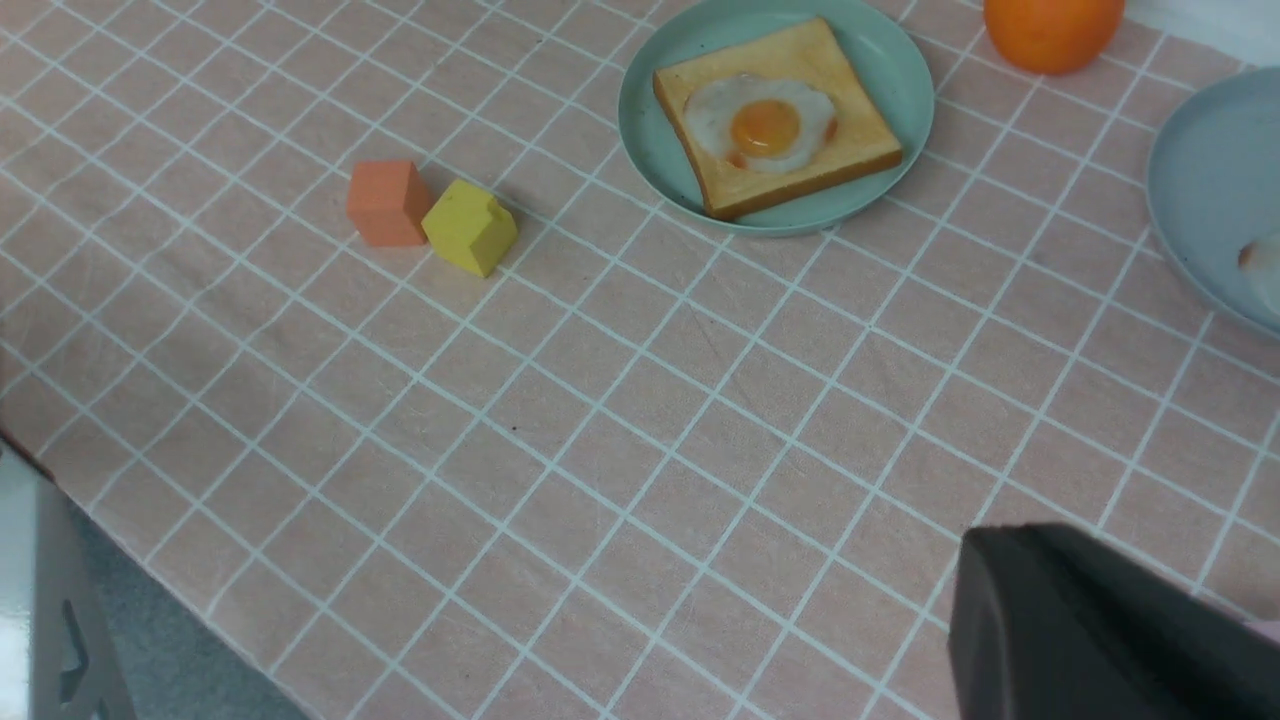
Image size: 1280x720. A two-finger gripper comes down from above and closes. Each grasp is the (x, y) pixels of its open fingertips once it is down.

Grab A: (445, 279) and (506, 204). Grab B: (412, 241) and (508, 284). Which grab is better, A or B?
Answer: A

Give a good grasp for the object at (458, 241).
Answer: [[443, 282], [508, 201]]

